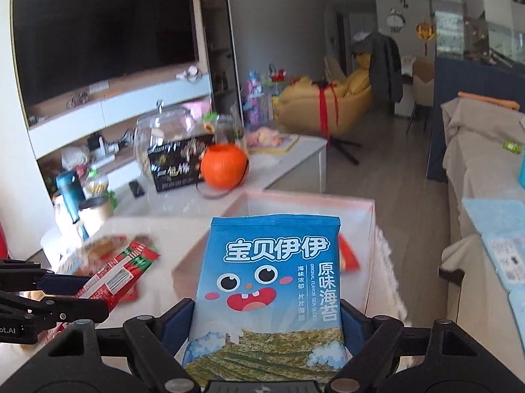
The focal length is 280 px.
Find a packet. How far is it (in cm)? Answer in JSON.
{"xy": [266, 320], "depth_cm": 11.9}
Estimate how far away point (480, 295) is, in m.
0.422
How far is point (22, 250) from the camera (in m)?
1.326
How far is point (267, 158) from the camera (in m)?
1.075
